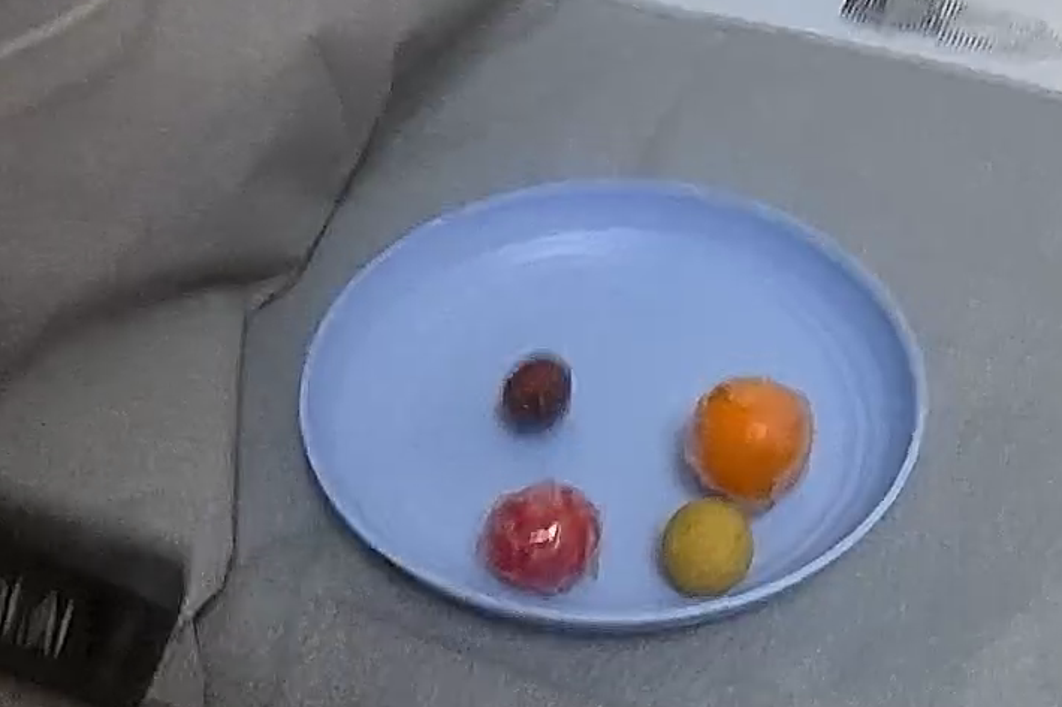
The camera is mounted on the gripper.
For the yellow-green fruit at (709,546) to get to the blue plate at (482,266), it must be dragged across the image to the left.
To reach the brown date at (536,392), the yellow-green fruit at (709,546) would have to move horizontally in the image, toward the left.
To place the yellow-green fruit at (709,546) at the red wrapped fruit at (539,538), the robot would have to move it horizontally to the left in the image.
